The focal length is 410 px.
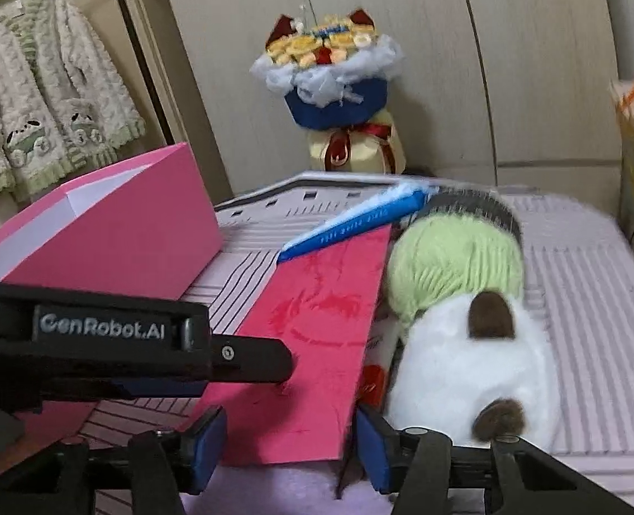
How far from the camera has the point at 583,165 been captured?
2.829 feet

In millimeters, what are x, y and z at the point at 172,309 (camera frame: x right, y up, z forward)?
(-40, -14, 109)

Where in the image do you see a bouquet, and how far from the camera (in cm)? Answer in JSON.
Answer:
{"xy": [332, 74], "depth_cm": 67.5}

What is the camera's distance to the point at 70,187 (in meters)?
0.434

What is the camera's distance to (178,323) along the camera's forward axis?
0.112 meters

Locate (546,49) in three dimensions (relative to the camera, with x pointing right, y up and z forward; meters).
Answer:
(0.523, 0.494, 0.760)

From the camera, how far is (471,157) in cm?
94.6

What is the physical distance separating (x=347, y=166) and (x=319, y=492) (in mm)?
729

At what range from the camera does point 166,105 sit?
119.2 cm

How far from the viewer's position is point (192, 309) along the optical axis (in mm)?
114

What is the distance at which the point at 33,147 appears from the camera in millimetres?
889

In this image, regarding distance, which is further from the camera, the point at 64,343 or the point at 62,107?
the point at 62,107

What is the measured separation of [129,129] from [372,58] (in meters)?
0.771

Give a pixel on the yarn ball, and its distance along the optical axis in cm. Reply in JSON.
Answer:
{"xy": [454, 263], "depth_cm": 19.1}

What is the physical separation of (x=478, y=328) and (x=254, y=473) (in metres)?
0.097

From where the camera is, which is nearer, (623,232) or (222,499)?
(222,499)

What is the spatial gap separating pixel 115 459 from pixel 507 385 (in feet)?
0.374

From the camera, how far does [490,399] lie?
118 mm

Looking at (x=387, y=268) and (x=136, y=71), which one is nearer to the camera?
(x=387, y=268)
